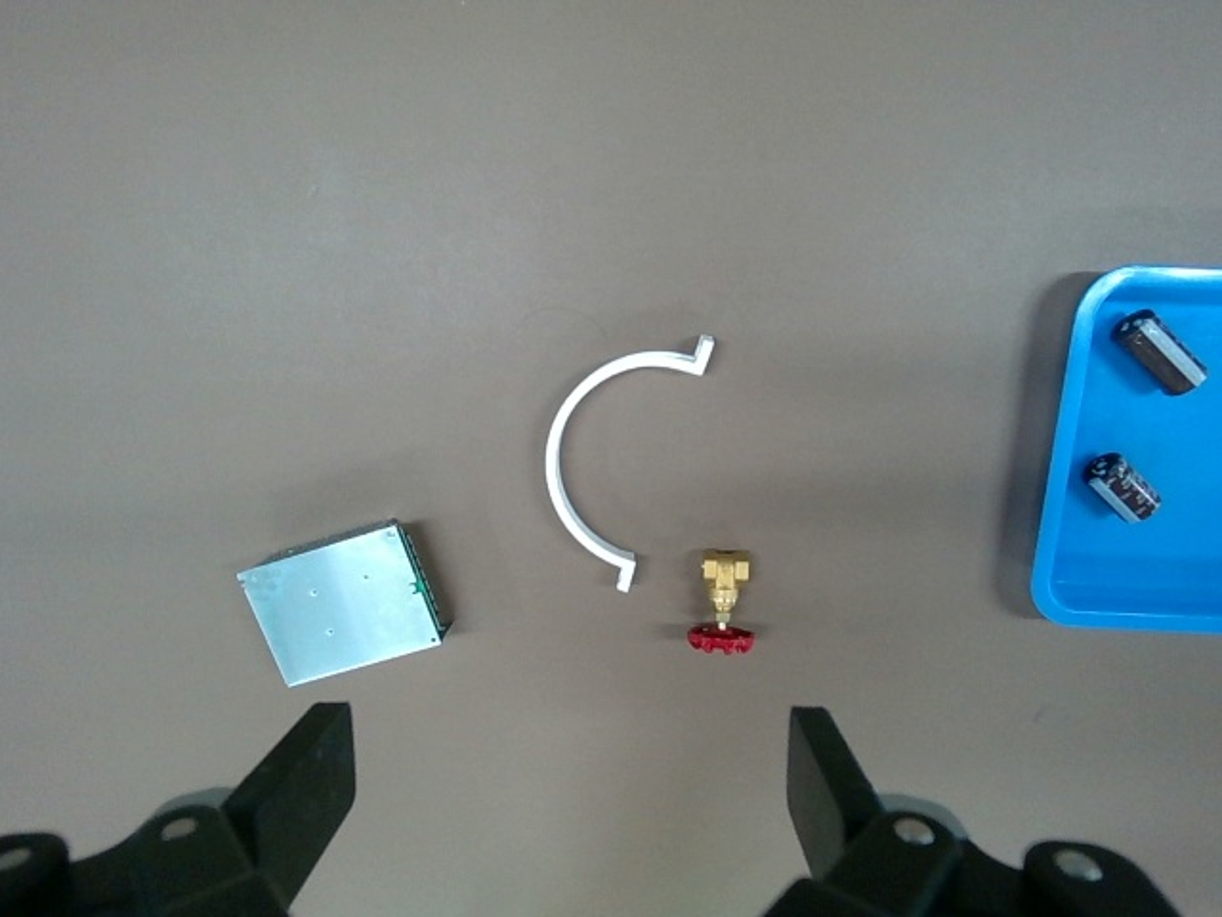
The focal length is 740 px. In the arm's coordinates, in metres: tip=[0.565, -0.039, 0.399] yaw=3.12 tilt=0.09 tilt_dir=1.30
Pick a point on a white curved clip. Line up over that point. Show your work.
White curved clip: at (694, 363)
Where the gripper would land: (614, 456)
Error right in the image: about 0.057 m
Error up in the image: about 0.070 m
Image right, in the arm's axes = (cos(yaw), sin(yaw)) = (cos(3.12), sin(3.12)) = (-1.000, 0.022)
Image up, in the arm's axes = (-sin(yaw), cos(yaw)) = (-0.022, -1.000)
Move = error right * image right + error up * image up = 0.057 * (-1.000, 0.022) + 0.070 * (-0.022, -1.000) = (-0.059, -0.069) m
New position = tip + move = (0.565, -0.039) + (-0.059, -0.069) = (0.506, -0.108) m
Distance to move = sqrt((-0.059)^2 + (-0.069)^2) = 0.091 m
Lined up before the move (within 0.02 m)? 0.091 >= 0.02, so no
